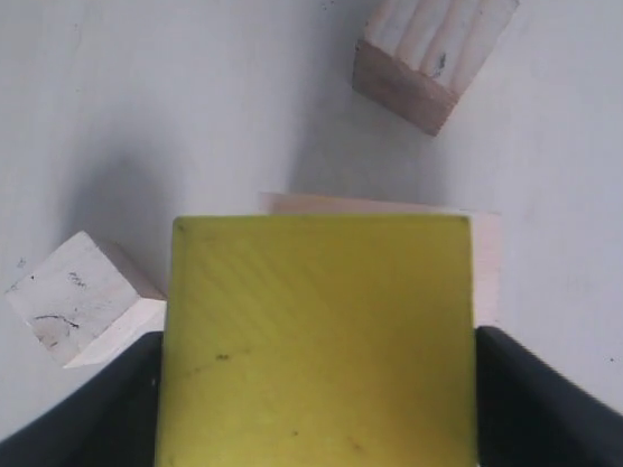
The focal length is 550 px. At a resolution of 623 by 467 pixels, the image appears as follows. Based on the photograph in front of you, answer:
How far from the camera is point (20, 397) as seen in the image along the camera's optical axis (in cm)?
25.8

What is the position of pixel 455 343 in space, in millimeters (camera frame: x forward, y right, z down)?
(102, 26, 20)

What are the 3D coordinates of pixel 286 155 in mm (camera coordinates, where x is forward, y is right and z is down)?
(272, -12, -39)

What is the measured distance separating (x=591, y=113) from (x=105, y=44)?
24.6 cm

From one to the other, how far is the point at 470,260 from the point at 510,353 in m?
0.02

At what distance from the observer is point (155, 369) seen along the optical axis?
106 mm

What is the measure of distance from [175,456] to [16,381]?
0.20 metres

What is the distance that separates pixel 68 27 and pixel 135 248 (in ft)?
0.41

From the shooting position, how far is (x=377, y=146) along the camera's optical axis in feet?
0.89

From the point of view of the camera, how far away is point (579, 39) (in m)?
0.28

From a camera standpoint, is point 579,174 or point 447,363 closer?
point 447,363

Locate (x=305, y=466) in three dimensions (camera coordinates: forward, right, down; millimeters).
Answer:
(99, -1, 41)

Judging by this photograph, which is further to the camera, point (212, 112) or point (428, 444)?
point (212, 112)

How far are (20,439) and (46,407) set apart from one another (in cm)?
20.2

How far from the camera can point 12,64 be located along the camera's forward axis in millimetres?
286

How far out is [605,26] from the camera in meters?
0.28

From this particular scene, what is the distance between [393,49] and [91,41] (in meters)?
0.16

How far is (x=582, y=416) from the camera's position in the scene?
82 millimetres

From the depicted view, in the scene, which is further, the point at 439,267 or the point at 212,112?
the point at 212,112

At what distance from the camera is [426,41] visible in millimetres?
227

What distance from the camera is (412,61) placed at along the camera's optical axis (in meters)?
0.23

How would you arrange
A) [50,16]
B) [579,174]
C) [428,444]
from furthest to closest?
[50,16] → [579,174] → [428,444]

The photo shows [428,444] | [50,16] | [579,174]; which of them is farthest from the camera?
[50,16]
